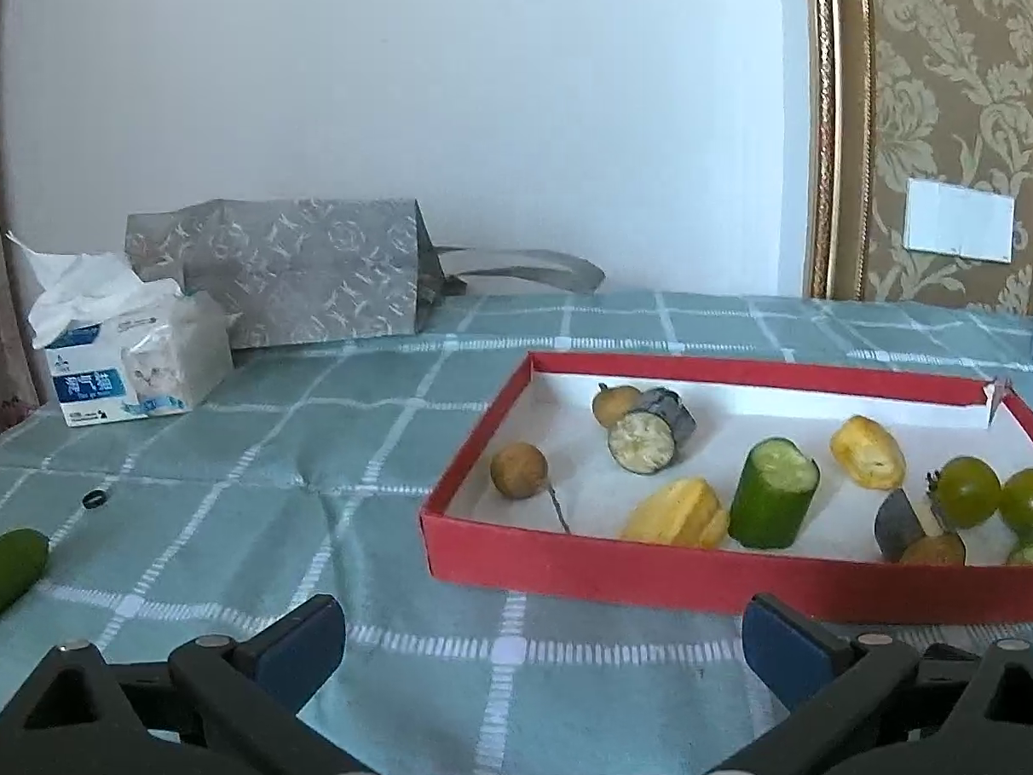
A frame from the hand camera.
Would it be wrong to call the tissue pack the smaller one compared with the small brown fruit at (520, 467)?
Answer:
yes
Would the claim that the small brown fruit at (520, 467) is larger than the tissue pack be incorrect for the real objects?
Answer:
yes
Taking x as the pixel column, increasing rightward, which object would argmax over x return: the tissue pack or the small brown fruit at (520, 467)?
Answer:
the small brown fruit
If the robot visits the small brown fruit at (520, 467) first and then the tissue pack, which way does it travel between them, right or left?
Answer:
left
